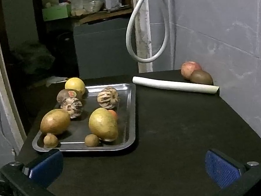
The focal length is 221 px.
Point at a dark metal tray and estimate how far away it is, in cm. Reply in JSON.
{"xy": [128, 109], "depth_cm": 52.3}
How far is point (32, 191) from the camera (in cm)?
6.6
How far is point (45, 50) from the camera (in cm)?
177.1
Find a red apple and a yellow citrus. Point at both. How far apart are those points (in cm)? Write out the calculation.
Red apple: at (190, 68), depth ≈ 63.8 cm
Yellow citrus: at (75, 84), depth ≈ 58.7 cm
Gap in the image plane ≈ 33.4 cm
Depth gap = 63.8 - 58.7 = 5.1 cm
Straight-line distance = √(gap in the image plane² + depth gap²) = √(33.4² + 5.1²) = 33.8 cm
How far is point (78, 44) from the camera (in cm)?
129.9
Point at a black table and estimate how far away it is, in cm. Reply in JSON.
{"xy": [176, 130], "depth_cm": 43.7}
